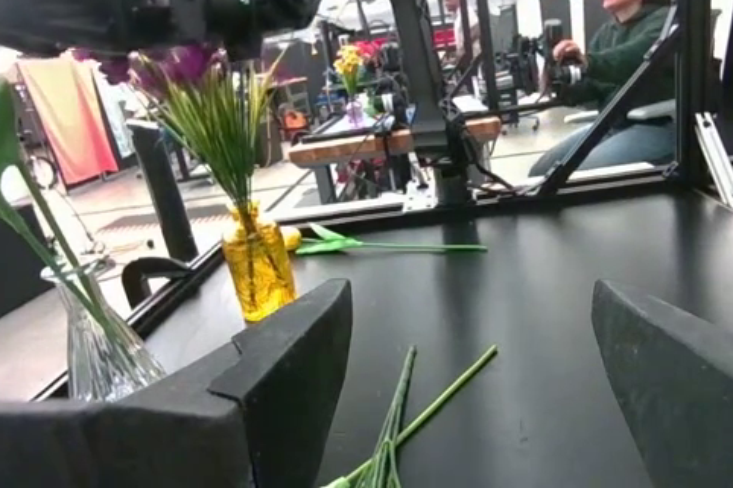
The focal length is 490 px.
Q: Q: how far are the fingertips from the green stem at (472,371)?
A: 0.307m
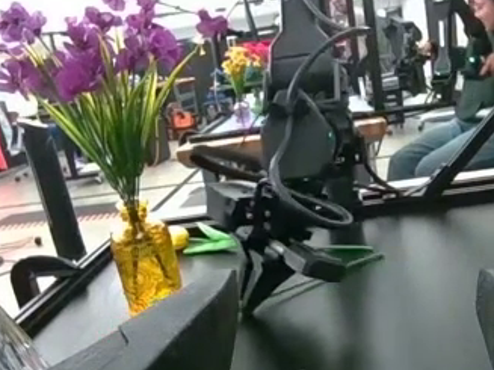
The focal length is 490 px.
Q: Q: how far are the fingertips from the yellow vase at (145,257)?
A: 0.444m
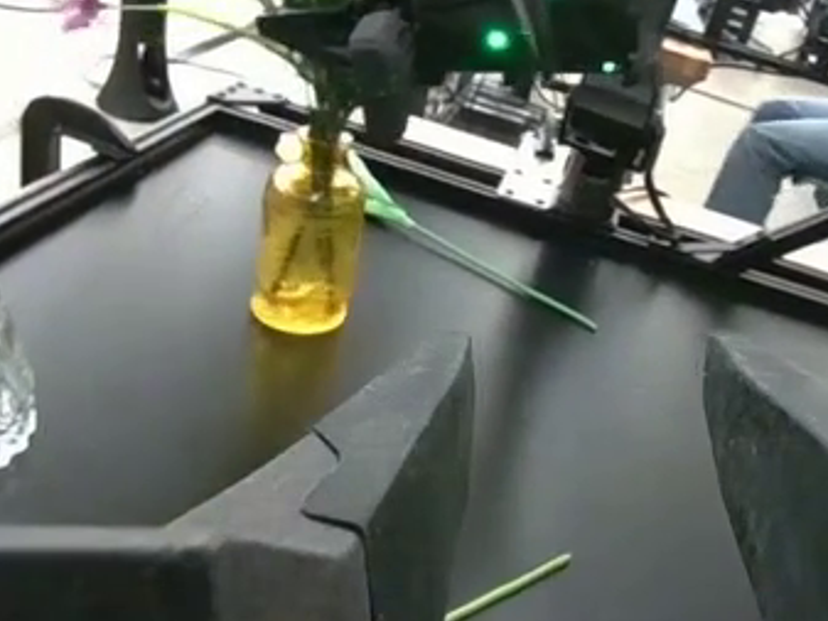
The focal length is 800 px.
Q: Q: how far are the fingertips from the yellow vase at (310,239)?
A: 0.401m
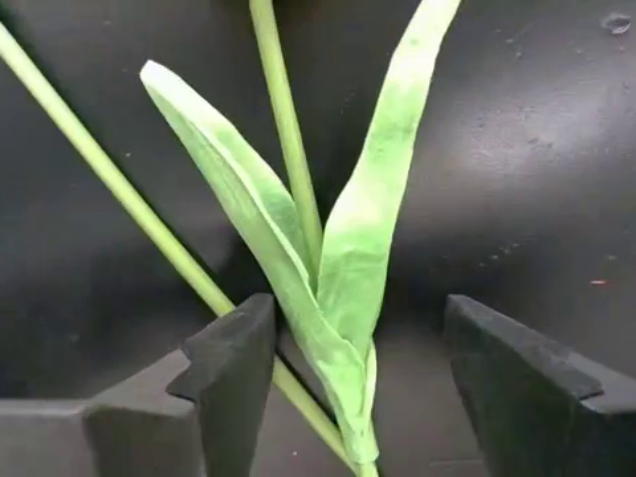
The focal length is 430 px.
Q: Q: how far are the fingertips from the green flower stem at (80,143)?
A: 0.077m
